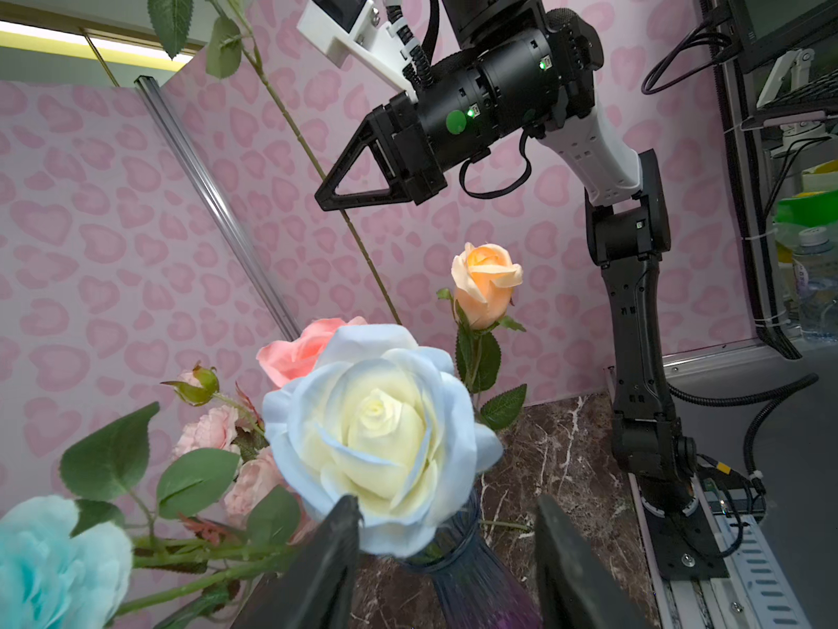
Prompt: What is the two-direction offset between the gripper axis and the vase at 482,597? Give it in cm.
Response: right by 3.9cm and down by 31.9cm

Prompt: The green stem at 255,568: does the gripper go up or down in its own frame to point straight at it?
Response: down

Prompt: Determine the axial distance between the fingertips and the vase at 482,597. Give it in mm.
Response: 137mm

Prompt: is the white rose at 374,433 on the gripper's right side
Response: no

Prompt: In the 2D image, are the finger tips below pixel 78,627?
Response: no

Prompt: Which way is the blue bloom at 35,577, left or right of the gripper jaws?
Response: left

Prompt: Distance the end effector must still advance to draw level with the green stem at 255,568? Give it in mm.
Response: 53mm

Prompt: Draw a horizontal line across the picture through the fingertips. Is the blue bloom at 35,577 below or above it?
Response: below

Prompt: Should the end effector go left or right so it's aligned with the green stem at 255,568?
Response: left

